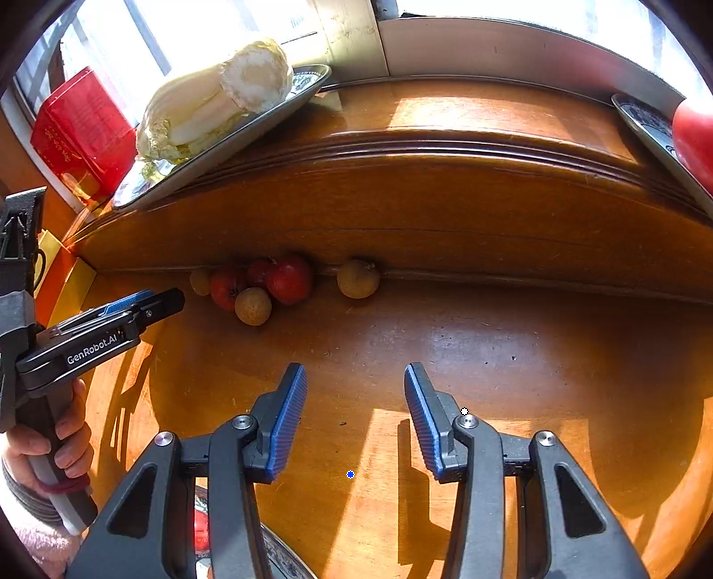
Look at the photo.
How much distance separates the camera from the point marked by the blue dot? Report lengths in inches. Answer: 4.9
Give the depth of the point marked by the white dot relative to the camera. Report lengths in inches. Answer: 5.1
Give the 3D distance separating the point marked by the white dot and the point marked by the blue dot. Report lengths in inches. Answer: 2.7
